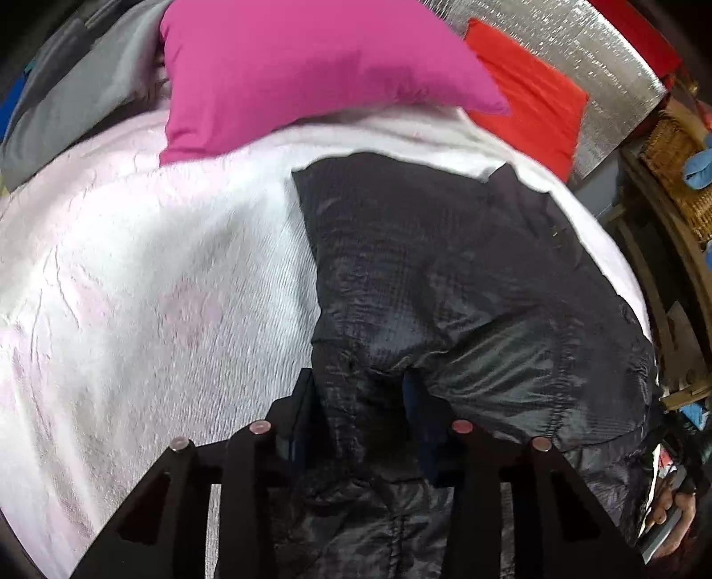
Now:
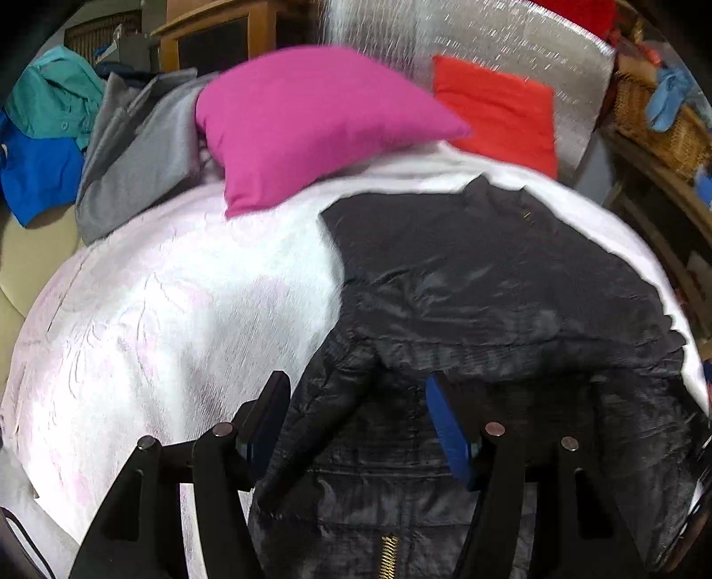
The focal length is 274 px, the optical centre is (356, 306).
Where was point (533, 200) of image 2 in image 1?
[559, 212]
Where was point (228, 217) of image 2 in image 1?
[161, 163]
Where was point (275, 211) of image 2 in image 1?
[227, 159]
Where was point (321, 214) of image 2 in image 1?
[293, 174]
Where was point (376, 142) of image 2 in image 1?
[394, 87]
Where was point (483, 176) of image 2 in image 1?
[510, 166]
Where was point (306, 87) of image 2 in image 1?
[315, 0]
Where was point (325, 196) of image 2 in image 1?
[303, 145]
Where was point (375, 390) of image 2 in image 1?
[356, 520]
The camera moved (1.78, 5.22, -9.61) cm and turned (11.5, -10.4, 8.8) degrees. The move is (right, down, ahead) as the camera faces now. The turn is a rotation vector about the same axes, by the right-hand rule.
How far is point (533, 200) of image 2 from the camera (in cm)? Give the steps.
Same point in image 1: (559, 212)
Lens distortion: too large to triangulate
Depth by eye: about 33.9 cm
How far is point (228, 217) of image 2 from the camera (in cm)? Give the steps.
Same point in image 1: (161, 163)
Lens distortion: too large to triangulate
Depth by eye: about 30.4 cm
